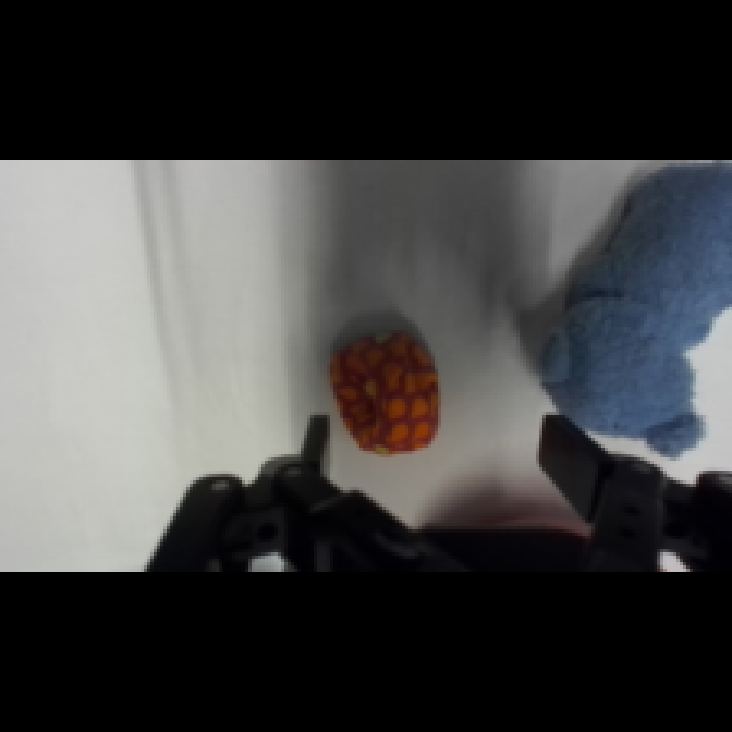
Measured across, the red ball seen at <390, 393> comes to two inches.
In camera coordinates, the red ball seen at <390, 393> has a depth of eight inches.
